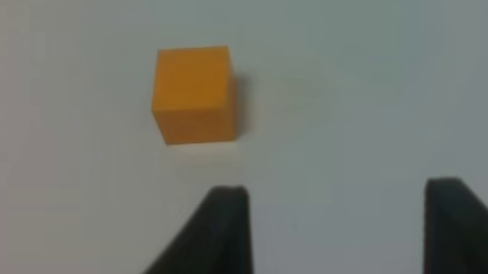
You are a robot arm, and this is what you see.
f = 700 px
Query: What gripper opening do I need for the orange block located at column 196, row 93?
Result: 0.049 m.
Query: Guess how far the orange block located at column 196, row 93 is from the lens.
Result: 0.374 m.
